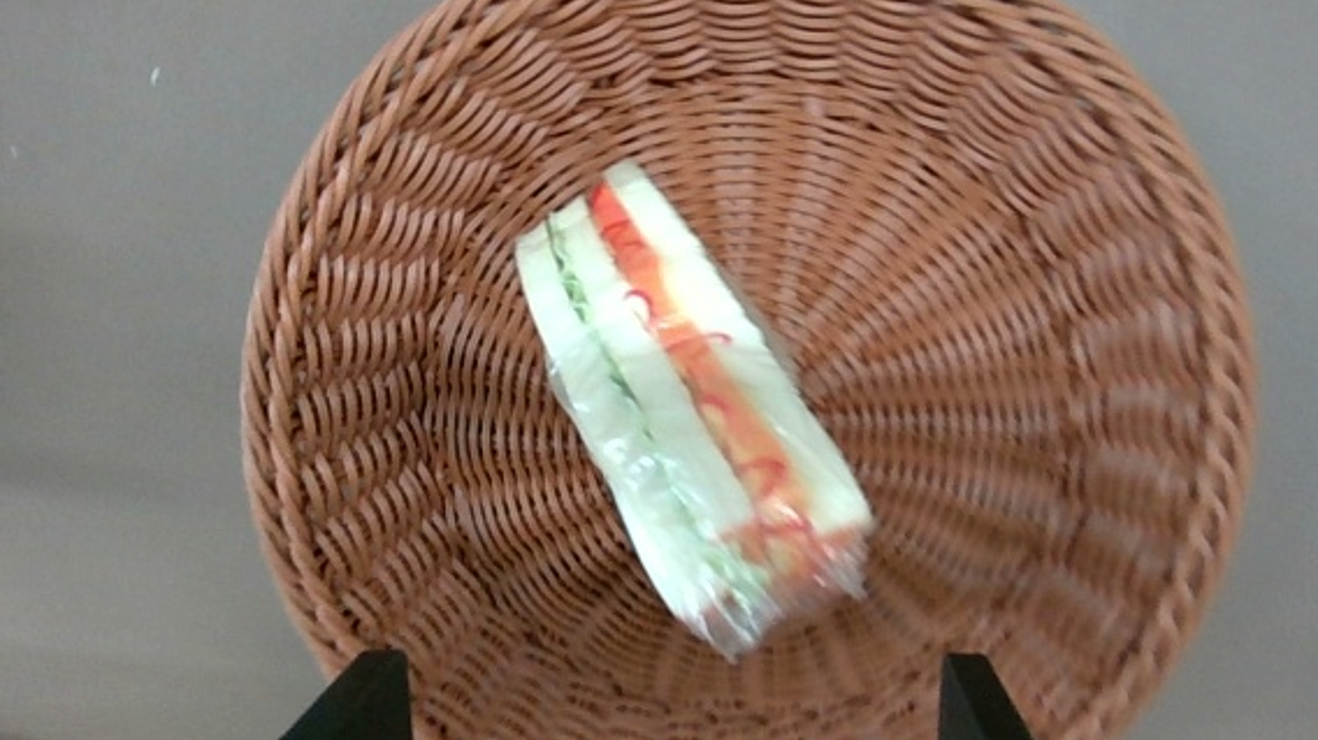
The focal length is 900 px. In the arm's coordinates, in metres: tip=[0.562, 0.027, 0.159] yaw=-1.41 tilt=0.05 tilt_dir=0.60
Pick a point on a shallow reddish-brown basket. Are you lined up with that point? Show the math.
Shallow reddish-brown basket: at (945, 191)
Where the gripper would land: (692, 614)
Gap right in the picture ≈ 0.074 m
Gap up in the picture ≈ 0.095 m
Picture right, in the arm's axes = (cos(yaw), sin(yaw)) = (cos(-1.41), sin(-1.41)) = (0.160, -0.987)
Picture up, in the arm's axes = (-sin(yaw), cos(yaw)) = (0.987, 0.160)
Move = gap right * picture right + gap up * picture up = 0.074 * (0.160, -0.987) + 0.095 * (0.987, 0.160) = (0.106, -0.058) m
New position = tip + move = (0.562, 0.027) + (0.106, -0.058) = (0.668, -0.031) m
Distance to move = sqrt(0.106^2 + (-0.058)^2) = 0.121 m
Lined up (within 0.02 m)? 0.121 >= 0.02, so no
